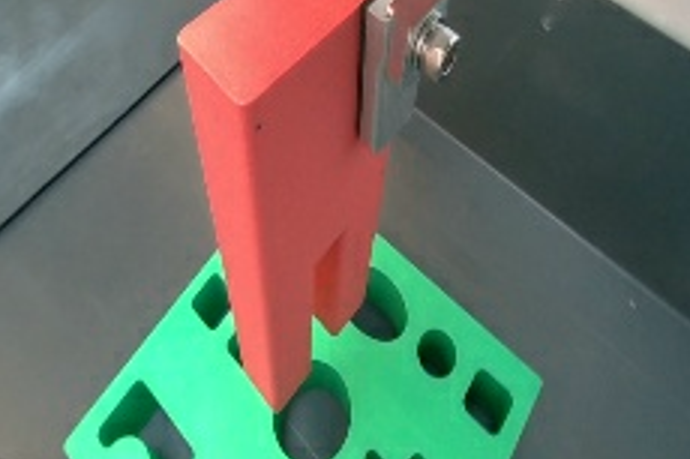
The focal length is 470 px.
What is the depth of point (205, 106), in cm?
11.2
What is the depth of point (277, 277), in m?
0.148
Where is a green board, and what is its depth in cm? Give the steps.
Position in the image: (439, 403)
Endpoints: (100, 402), (535, 402)
Apparent size = 535 − 100 = 435 px
Actual size ≈ 29.4 cm
Depth = focal length × actual size / apparent size = 470 × 29.4 / 435 = 31.8 cm
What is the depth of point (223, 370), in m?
0.327
